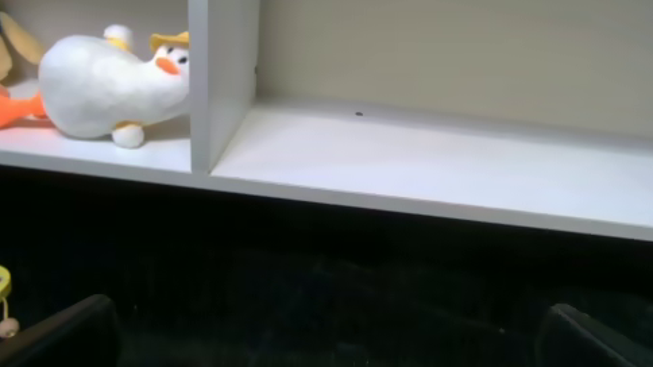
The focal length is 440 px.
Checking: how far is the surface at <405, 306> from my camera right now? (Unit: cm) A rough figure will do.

34cm

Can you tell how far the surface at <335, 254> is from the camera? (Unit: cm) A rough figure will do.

39cm

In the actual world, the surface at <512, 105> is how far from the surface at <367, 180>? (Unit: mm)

246mm

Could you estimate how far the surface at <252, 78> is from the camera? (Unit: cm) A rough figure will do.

44cm

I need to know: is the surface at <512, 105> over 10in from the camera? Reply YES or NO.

YES

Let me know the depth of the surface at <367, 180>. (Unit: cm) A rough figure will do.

34cm

